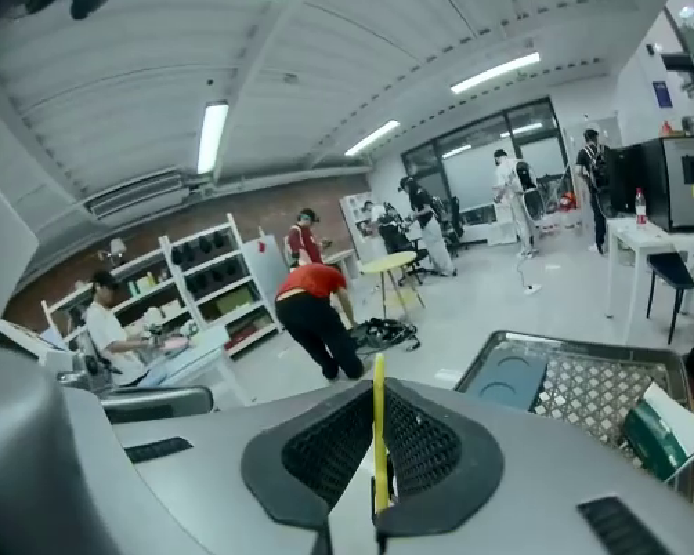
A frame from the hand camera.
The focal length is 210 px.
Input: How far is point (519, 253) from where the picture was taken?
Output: 2.60 m
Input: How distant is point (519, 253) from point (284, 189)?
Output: 4.37 m
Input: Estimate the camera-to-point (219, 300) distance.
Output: 2.96 m
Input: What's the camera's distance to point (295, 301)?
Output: 1.37 m
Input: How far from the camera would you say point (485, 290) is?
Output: 2.09 m
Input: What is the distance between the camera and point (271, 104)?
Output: 2.03 m
